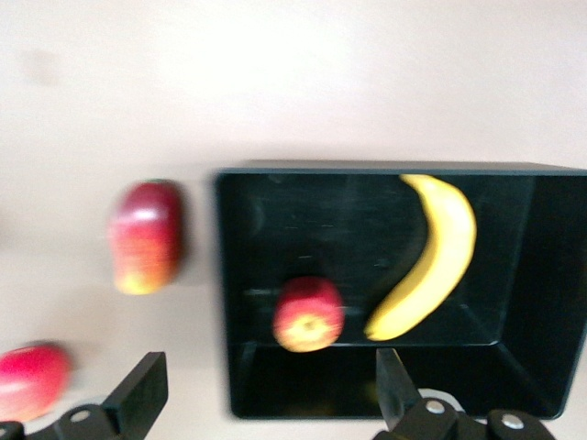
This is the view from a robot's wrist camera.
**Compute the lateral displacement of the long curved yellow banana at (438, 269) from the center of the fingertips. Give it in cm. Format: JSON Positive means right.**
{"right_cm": 15.4}

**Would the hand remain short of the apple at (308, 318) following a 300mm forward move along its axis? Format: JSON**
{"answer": false}

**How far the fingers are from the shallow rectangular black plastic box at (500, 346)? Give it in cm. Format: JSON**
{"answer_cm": 35.7}

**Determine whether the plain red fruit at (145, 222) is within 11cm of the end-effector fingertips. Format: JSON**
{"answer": false}

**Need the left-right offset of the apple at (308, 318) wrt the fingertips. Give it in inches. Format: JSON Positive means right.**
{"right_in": 0.9}

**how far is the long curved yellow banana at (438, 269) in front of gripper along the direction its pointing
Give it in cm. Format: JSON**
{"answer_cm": 19.5}

